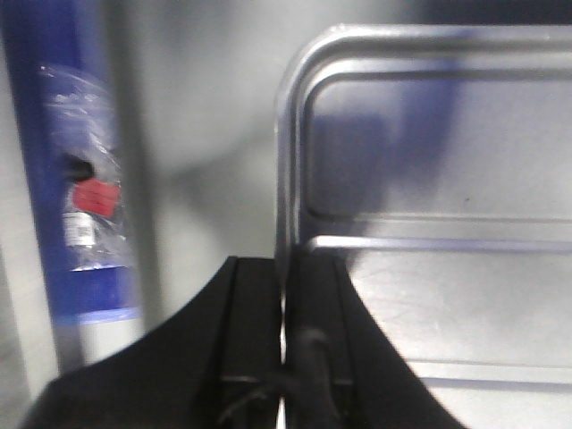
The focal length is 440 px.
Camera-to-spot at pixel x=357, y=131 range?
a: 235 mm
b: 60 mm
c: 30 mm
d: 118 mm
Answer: d: 118 mm
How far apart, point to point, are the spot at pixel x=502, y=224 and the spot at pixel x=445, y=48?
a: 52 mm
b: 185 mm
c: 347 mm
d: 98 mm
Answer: a: 52 mm
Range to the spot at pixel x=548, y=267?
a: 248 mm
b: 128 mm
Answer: b: 128 mm
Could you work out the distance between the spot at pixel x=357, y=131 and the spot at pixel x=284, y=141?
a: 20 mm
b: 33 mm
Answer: a: 20 mm
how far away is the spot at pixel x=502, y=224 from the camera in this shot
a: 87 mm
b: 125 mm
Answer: b: 125 mm
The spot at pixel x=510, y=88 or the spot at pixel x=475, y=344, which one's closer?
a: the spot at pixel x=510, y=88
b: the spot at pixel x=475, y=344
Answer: a: the spot at pixel x=510, y=88
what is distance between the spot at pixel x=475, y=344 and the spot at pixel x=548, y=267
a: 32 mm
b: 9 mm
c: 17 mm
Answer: a: 32 mm
